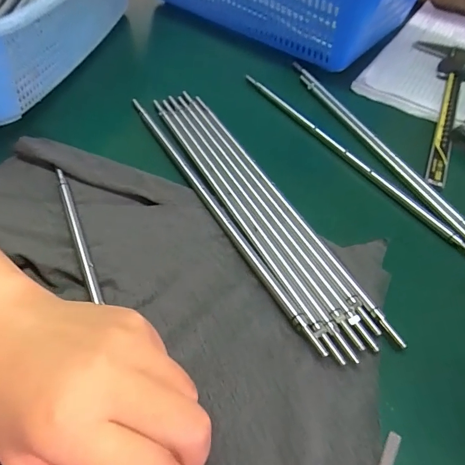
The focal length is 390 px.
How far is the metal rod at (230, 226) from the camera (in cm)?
28.9
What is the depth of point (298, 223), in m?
0.297
